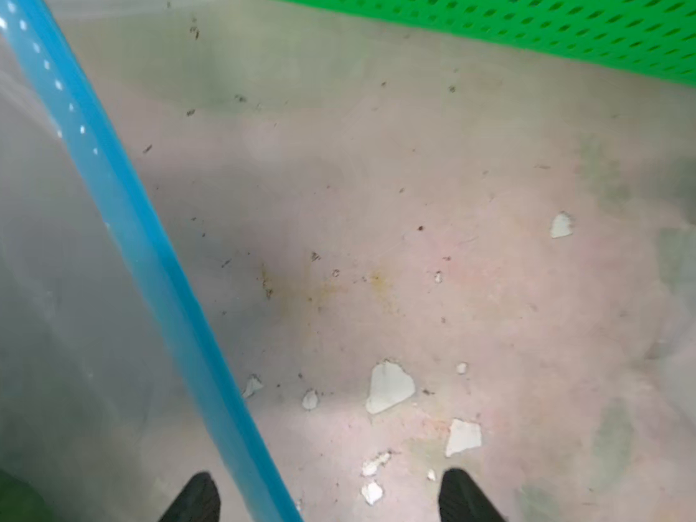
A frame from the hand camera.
To be level with the basket located at <584, 0>, the gripper must still advance 9.2 centimeters.
The end effector points straight at the basket located at <584, 0> after shifting 8.3 centimeters to the right and 9.1 centimeters up.
